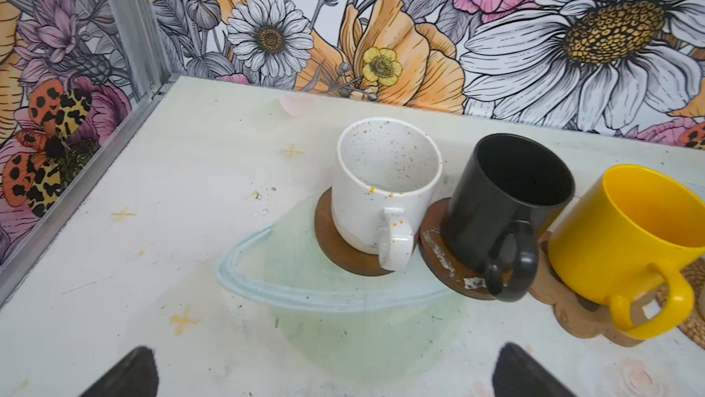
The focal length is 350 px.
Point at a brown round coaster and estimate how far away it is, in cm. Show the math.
Location: (355, 261)
Opposite edges: (316, 205), (367, 275)
Size in pixels = sqrt((367 - 316)^2 + (275 - 205)^2) = 87 px
Physical size: about 8.6 cm
Depth = focal length * physical size / size in pixels = 350 * 8.6 / 87 = 34.6 cm
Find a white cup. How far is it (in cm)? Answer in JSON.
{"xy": [389, 173], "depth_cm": 35.8}
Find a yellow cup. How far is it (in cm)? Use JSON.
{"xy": [661, 218], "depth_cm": 30.8}
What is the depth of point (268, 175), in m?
0.411
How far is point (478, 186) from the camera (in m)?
0.286
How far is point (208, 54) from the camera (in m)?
0.547
